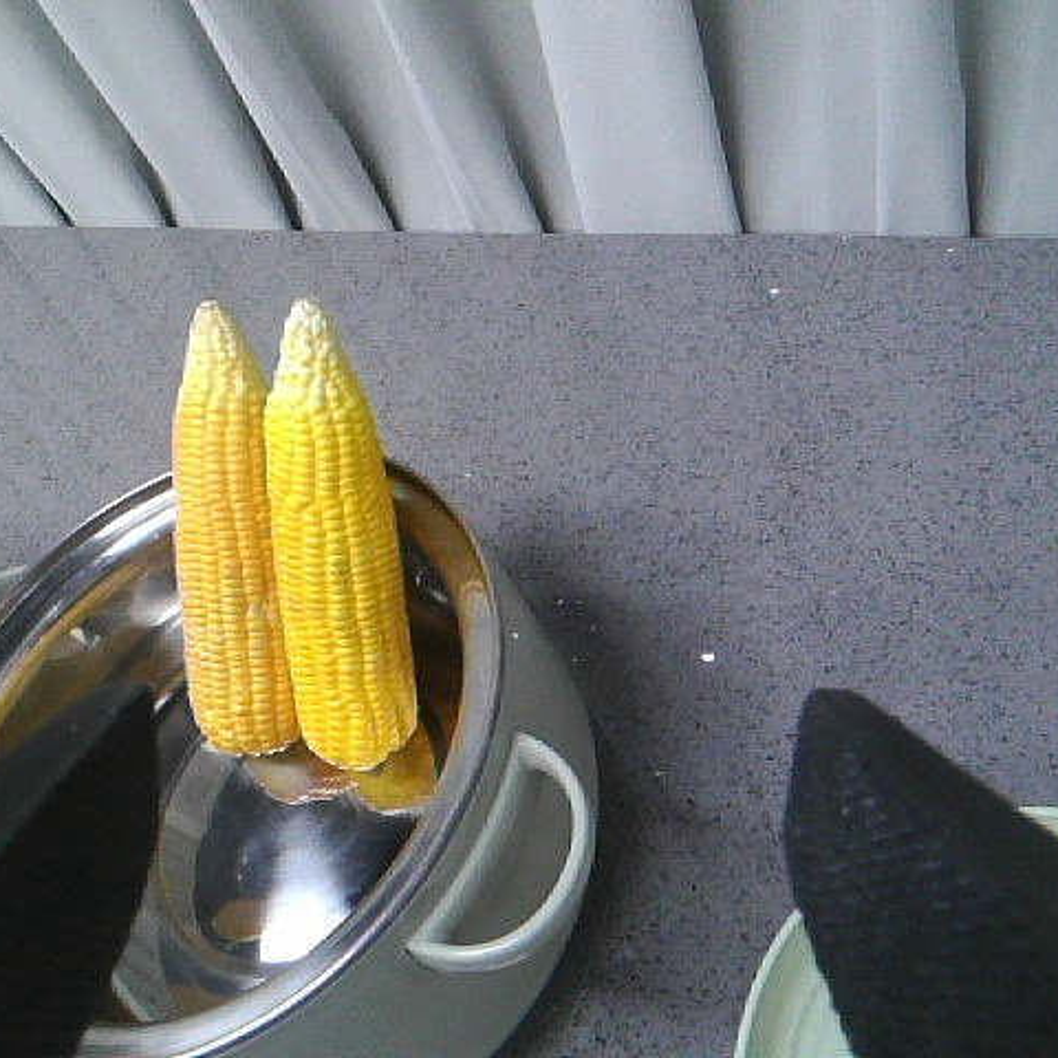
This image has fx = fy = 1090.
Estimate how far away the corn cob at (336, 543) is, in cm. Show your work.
Actual span ≈ 17.6 cm
Edges: (307, 299), (363, 768)
Apparent span = sqrt((363 - 307)^2 + (768 - 299)^2) = 472 px
Distance from the camera = focal length * actual span / apparent span = 1090 * 17.6 / 472 = 40.6 cm
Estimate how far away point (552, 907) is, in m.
0.301
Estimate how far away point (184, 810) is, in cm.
46.7
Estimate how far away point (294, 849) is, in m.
0.444
